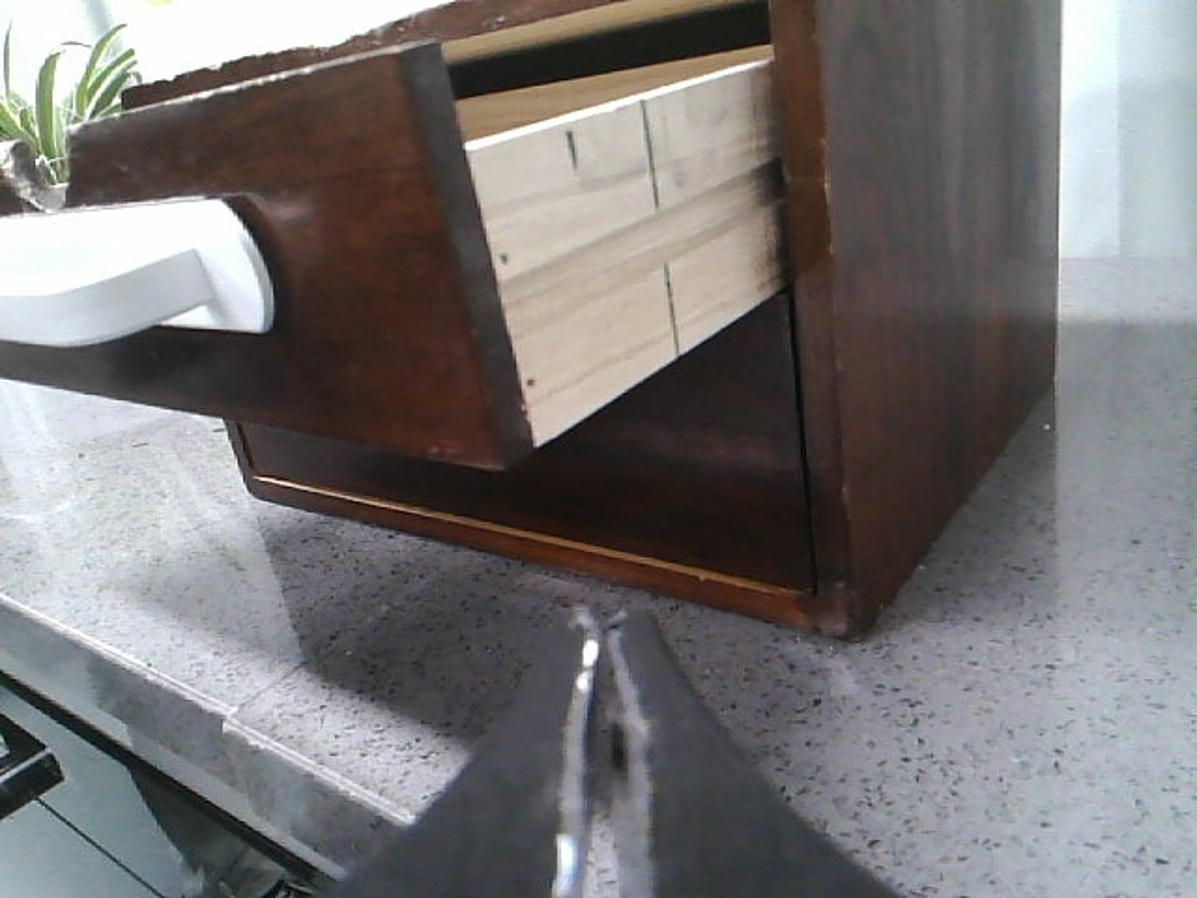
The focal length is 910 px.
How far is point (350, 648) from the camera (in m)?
0.346
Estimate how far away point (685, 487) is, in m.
0.311
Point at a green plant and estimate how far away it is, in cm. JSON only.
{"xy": [40, 122], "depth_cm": 100.4}
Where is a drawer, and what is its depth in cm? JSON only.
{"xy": [492, 260], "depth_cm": 17.2}
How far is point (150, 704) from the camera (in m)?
0.356
